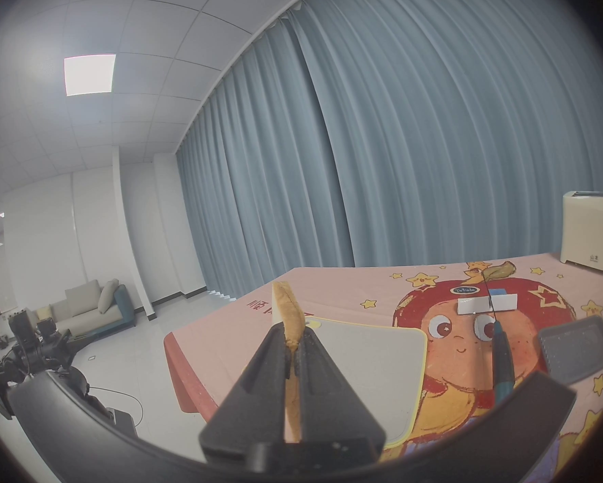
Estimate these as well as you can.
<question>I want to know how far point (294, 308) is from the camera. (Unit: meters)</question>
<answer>0.102 meters.</answer>
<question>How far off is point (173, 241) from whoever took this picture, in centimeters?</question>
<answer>286.3 centimeters.</answer>
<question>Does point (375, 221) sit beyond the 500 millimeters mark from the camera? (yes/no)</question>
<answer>Yes.</answer>
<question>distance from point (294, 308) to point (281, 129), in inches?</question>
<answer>58.2 inches.</answer>
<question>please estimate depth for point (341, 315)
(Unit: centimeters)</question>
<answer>36.8 centimeters.</answer>
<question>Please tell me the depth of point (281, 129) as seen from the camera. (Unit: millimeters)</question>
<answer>1249 millimeters.</answer>
